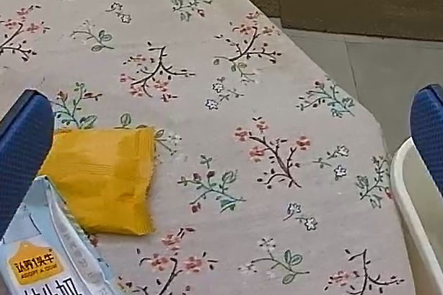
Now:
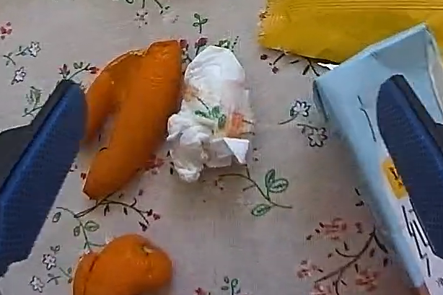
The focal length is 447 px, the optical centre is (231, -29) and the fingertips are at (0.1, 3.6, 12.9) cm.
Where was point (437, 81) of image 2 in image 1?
[54, 215]
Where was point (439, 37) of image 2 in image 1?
[64, 189]
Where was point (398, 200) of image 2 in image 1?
[21, 286]
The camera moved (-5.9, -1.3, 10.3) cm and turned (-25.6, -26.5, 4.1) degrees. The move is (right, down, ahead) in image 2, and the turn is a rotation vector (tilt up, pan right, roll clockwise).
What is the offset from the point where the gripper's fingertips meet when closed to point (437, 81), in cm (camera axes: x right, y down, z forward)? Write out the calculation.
Same point in image 1: (54, 215)
Lens distortion: too large to triangulate
Depth by eye: about 15.5 cm
Right of the camera: about 7.9 cm
Down from the camera: about 4.3 cm
Offset = (right, down, depth) - fingertips = (7.9, 4.3, 15.5) - (0.1, 3.6, 12.9) = (7.8, 0.7, 2.6) cm
Would the fingertips close on that exact spot? no
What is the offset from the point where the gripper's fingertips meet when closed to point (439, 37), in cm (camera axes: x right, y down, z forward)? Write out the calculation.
Same point in image 1: (64, 189)
Lens distortion: too large to triangulate
Depth by eye: about 18.2 cm
Right of the camera: about 9.2 cm
Down from the camera: about 3.0 cm
Offset = (right, down, depth) - fingertips = (9.2, 3.0, 18.2) - (0.1, 3.6, 12.9) = (9.1, -0.6, 5.3) cm
Would the fingertips close on that exact spot? no
